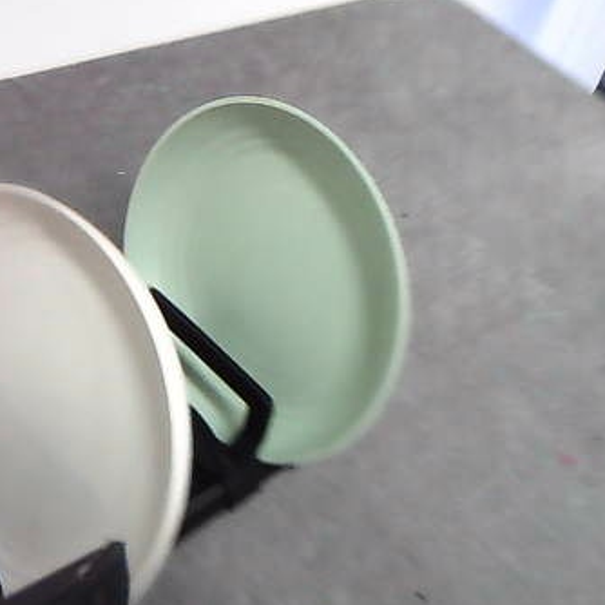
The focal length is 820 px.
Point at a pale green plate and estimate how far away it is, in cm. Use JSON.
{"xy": [258, 223], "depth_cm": 47.7}
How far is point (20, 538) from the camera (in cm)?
40.3
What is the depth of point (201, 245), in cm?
49.7
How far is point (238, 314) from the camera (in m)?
0.499
